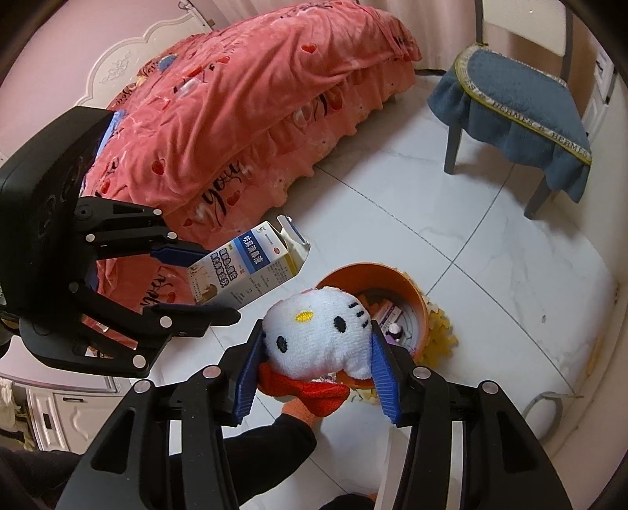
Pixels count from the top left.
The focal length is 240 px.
Q1. Looking at the white cat plush, how wide is it?
A1. around 4.5 centimeters

Q2. Range to the white cat plush?
A2. around 9.5 centimeters

Q3. how far away is the pink cover from the camera in this shot
A3. around 50.9 centimeters

